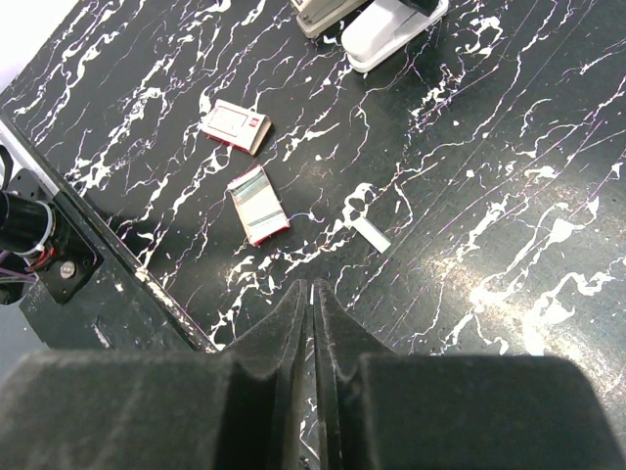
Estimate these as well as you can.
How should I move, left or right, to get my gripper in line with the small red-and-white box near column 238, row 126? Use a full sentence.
To reach the small red-and-white box near column 238, row 126, the hand has to go left.
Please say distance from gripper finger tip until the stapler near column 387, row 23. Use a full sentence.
Measured from the fingertips, the stapler near column 387, row 23 is 0.285 metres away.
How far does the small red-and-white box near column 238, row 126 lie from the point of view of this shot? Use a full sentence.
In camera coordinates, the small red-and-white box near column 238, row 126 has a depth of 0.389 metres.
